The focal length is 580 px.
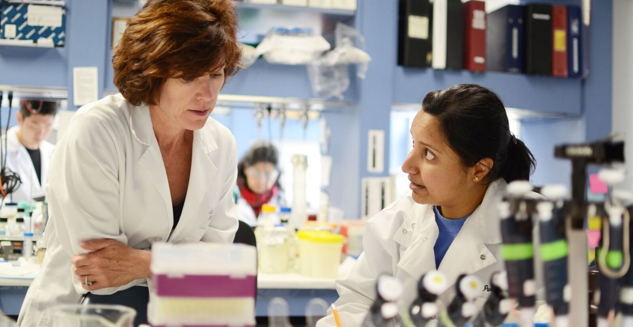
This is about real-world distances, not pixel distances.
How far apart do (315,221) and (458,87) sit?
4.99 ft

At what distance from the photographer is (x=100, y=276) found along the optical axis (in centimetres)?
127

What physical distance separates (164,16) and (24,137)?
2172 millimetres

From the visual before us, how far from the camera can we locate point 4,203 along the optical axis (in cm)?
285

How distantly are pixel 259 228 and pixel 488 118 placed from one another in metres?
1.46

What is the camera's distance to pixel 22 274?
230 cm

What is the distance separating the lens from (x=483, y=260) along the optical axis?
4.81 feet

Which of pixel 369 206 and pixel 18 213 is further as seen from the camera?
pixel 369 206

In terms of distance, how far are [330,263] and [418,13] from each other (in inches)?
57.6

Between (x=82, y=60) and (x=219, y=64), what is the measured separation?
1.84 metres

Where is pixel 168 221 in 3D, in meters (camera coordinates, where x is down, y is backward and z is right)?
(0.14, -1.38, -0.35)

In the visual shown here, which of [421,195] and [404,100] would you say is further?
[404,100]

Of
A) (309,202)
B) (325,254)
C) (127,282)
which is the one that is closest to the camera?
(127,282)

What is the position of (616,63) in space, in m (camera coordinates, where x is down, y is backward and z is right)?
(-0.59, -3.44, 1.78)

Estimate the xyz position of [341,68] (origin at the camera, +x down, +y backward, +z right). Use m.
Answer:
(-0.50, -3.09, 0.13)

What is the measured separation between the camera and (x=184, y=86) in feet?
4.44

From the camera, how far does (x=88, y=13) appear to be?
290 cm

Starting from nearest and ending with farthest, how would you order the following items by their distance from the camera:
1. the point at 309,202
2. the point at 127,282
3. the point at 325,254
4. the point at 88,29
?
the point at 127,282 → the point at 325,254 → the point at 88,29 → the point at 309,202

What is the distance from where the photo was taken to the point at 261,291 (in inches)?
97.0

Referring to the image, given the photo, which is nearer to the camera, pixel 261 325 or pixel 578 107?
pixel 261 325

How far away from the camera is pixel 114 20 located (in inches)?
118

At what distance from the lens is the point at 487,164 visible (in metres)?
1.52

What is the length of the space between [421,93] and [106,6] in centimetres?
172
